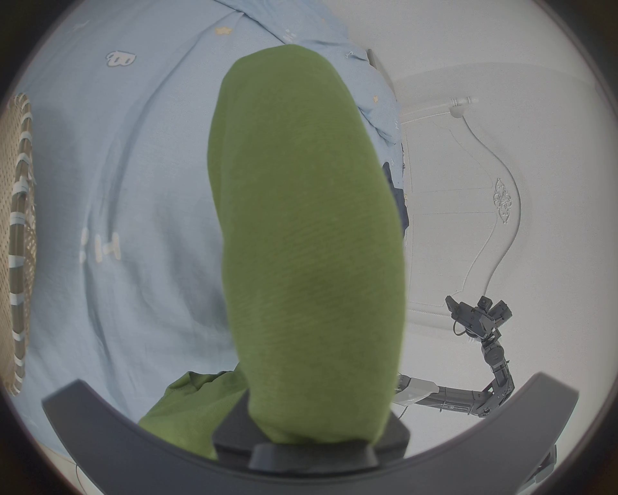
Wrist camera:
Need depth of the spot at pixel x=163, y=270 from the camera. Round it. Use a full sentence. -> The spot at pixel x=163, y=270 is at a depth of 14 centimetres.
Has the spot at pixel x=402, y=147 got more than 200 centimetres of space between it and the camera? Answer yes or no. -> no
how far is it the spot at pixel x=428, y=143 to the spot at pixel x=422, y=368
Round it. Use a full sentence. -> The vector from the spot at pixel x=428, y=143 to the spot at pixel x=422, y=368 has a length of 134 centimetres.
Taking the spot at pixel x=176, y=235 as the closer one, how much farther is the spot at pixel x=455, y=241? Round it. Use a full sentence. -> Relative to the spot at pixel x=176, y=235, the spot at pixel x=455, y=241 is further back by 54 centimetres.
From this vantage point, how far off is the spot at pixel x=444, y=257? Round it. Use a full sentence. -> From the lens, the spot at pixel x=444, y=257 is about 73 centimetres away.
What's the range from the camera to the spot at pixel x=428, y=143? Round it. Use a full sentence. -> The spot at pixel x=428, y=143 is at a depth of 79 centimetres.
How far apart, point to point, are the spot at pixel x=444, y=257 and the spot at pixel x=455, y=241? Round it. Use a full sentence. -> Taking depth into account, the spot at pixel x=444, y=257 and the spot at pixel x=455, y=241 are 10 centimetres apart.
